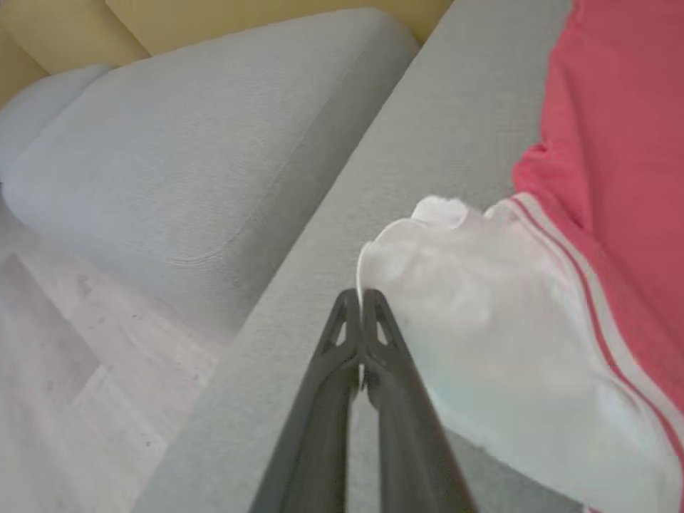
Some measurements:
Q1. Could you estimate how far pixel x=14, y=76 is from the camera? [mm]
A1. 1795 mm

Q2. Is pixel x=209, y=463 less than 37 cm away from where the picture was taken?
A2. yes

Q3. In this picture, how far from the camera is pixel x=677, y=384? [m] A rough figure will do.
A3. 0.12 m

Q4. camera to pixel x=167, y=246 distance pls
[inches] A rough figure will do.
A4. 18 in

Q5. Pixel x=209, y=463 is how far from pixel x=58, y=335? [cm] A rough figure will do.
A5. 116 cm

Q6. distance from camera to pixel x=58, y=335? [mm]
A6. 1071 mm

